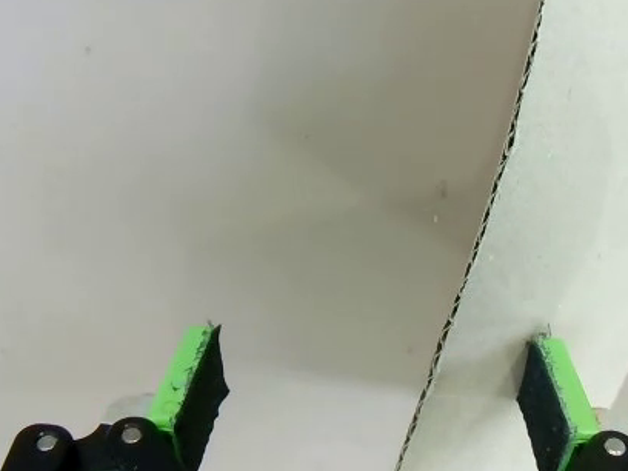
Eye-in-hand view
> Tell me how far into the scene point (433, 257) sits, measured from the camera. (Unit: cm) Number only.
29.0
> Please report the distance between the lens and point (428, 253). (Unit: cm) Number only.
29.0
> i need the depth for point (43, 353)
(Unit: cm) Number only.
29.7
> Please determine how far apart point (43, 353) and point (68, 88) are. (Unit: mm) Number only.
152
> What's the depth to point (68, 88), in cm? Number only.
25.8
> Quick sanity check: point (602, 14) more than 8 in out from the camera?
no
